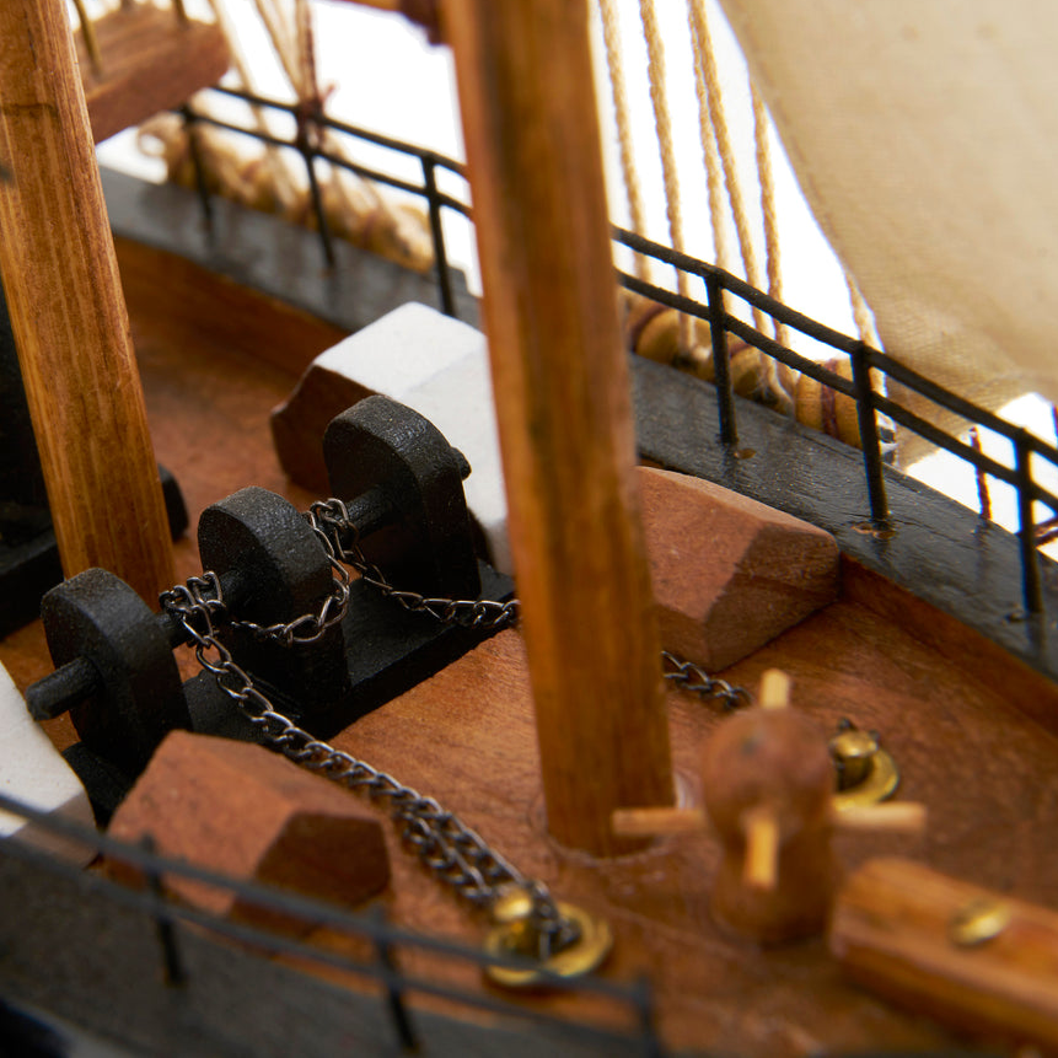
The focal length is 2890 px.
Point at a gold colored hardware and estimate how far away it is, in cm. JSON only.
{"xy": [531, 945], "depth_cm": 18.0}
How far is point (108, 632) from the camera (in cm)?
20.1
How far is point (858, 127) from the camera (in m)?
0.205
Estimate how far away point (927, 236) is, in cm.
20.7
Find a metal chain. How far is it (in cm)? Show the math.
Location: (360, 775)
Edges: (161, 602), (567, 946)
Size in the image = √((567 - 161)² + (946 - 602)²) = 532 px
True size ≈ 3.7 cm
Distance = focal length · true size / size in the image = 2890 · 3.7 / 532 = 20.1 cm
